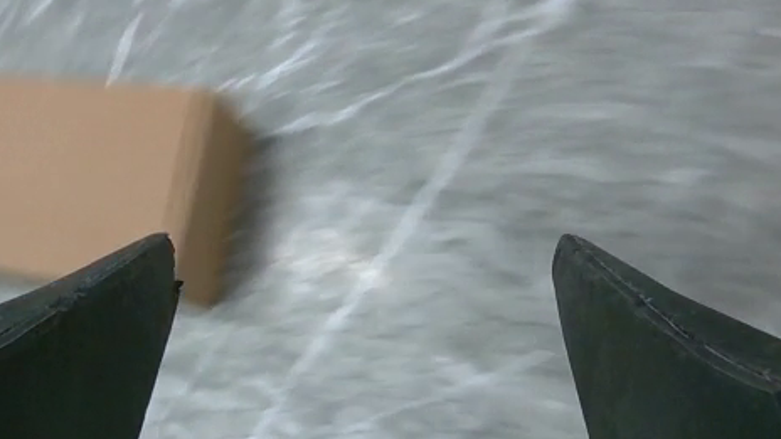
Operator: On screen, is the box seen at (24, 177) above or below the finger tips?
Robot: above
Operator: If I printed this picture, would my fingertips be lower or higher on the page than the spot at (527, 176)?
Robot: lower
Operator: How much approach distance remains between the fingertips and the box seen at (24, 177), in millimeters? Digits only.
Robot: 107
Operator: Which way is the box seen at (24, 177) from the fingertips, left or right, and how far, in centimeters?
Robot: left by 16.1
